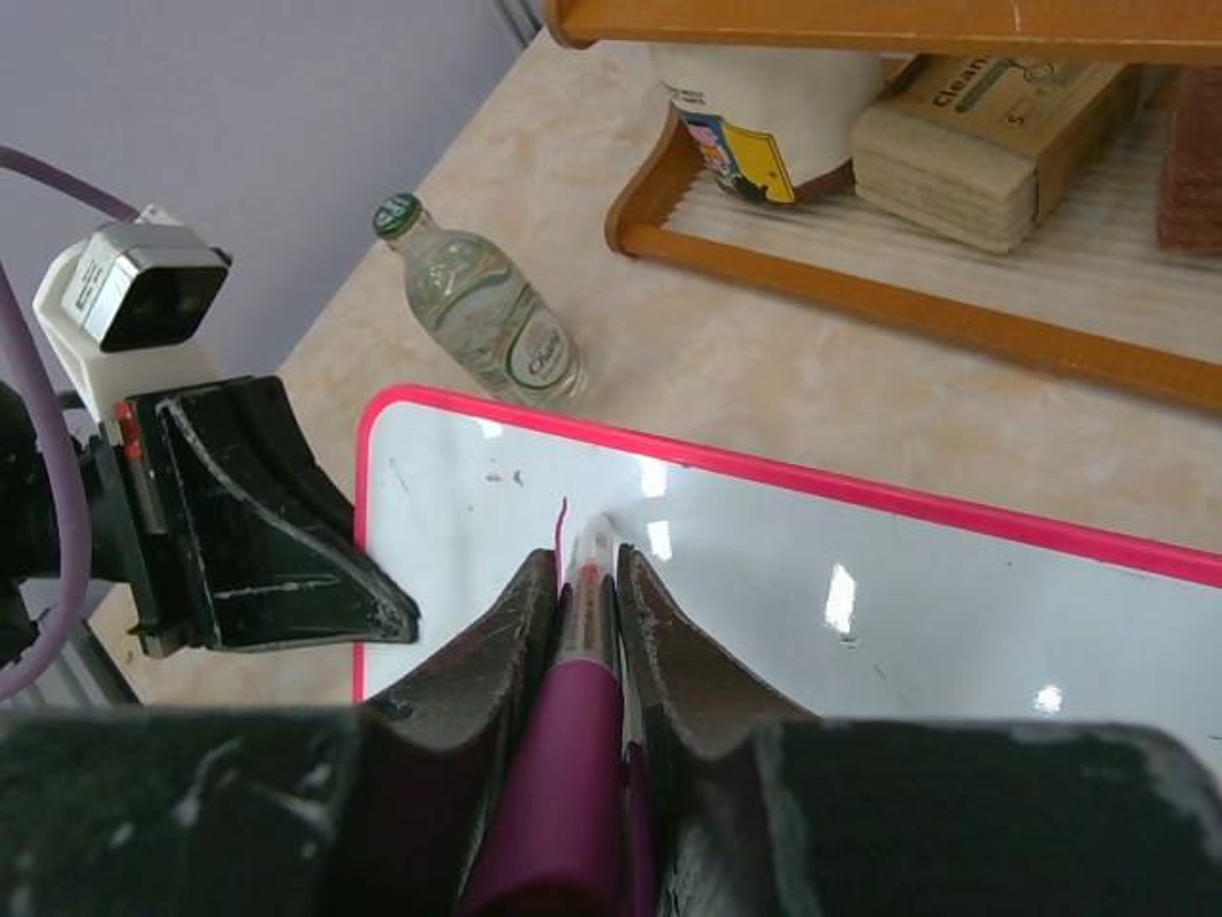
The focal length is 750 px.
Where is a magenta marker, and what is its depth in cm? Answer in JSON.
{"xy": [548, 851], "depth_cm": 6.3}
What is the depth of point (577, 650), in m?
0.101
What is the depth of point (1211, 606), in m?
0.141
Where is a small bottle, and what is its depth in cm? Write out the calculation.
Pixel: (472, 300)
Endpoints: (438, 342), (515, 265)
Size in pixels = sqrt((515 - 438)**2 + (342 - 265)**2) = 109 px
Physical size ~ 6.2 cm
Distance = focal length * physical size / size in pixels = 750 * 6.2 / 109 = 42.7 cm
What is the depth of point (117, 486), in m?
0.274
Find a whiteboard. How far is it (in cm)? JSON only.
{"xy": [875, 600], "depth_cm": 17.9}
